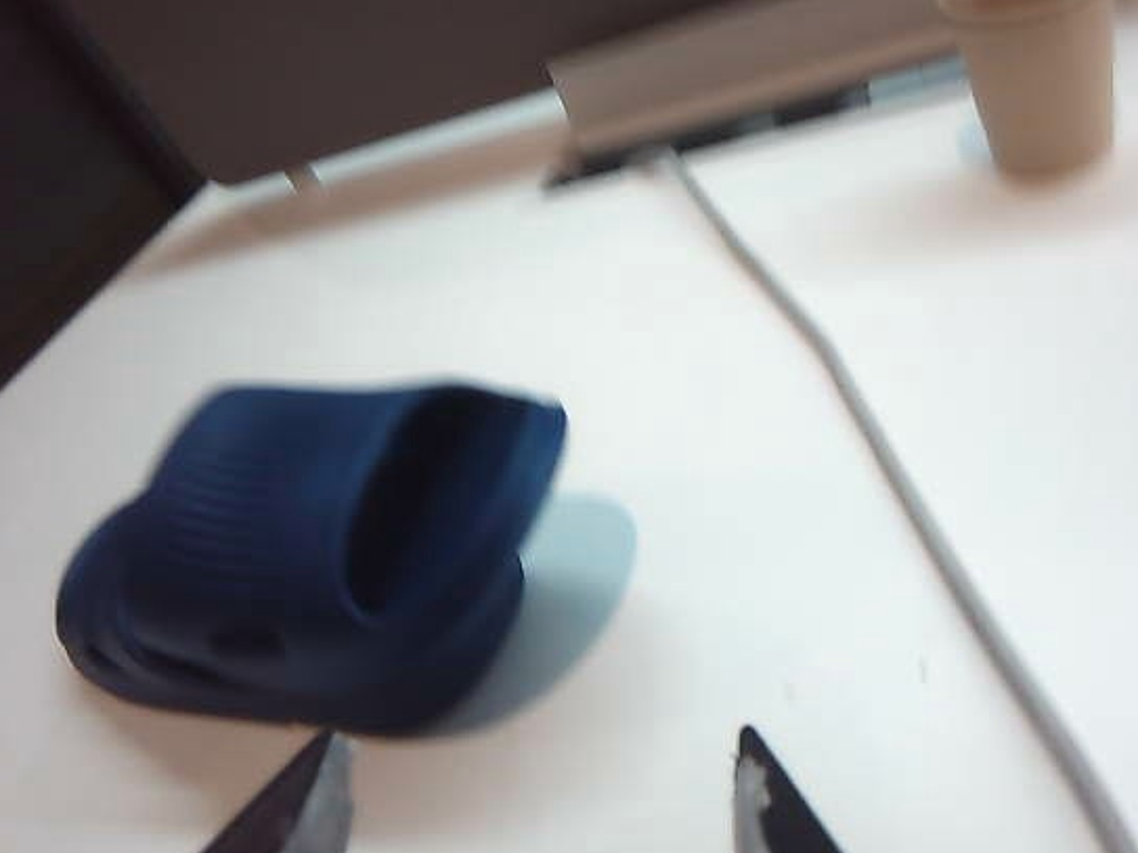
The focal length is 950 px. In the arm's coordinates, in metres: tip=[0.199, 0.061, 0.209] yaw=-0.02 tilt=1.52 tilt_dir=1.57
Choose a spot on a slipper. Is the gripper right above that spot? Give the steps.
Slipper: pixel (311, 569)
Where the gripper would land: below the image
Offset right in the image ≈ -0.144 m
Offset up in the image ≈ 0.158 m
Image right, in the arm's axes = (cos(yaw), sin(yaw)) = (cos(-0.02), sin(-0.02)) = (1.000, -0.020)
Image up, in the arm's axes = (-sin(yaw), cos(yaw)) = (0.020, 1.000)
Move = offset right × image right + offset up × image up = -0.144 × (1.000, -0.020) + 0.158 × (0.020, 1.000) = (-0.141, 0.161) m
Target = tip + move = (0.199, 0.061) + (-0.141, 0.161) = (0.058, 0.222) m
Distance to move = √((-0.141)² + 0.161²) = 0.214 m
Lined up (within 0.02 m)? 0.214 ≥ 0.02, so no
